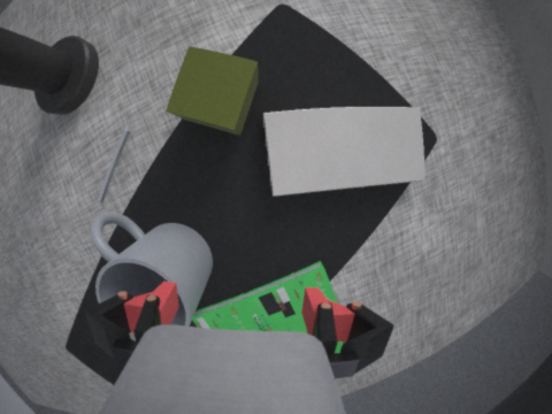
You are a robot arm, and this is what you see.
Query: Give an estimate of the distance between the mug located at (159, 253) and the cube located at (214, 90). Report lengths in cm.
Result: 12
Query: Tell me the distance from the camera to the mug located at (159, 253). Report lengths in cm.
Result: 16
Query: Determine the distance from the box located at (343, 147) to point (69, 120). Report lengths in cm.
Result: 28
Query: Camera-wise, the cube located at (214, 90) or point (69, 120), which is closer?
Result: cube located at (214, 90)
